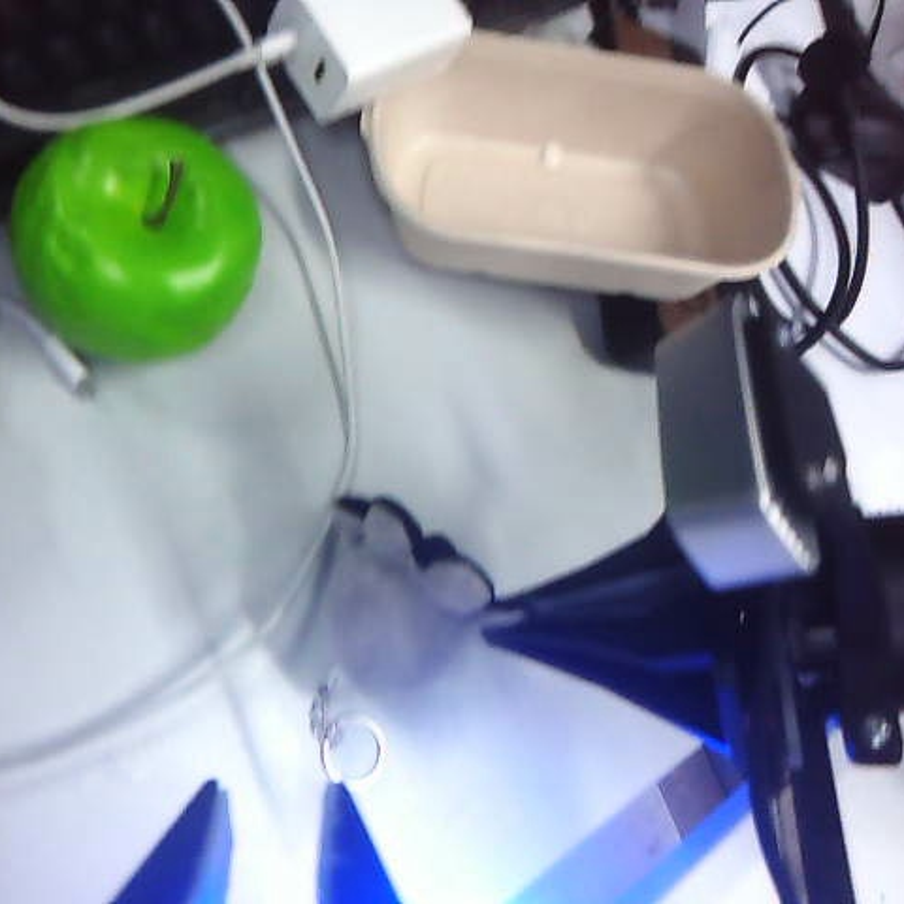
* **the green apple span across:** 80 mm
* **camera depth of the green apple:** 269 mm
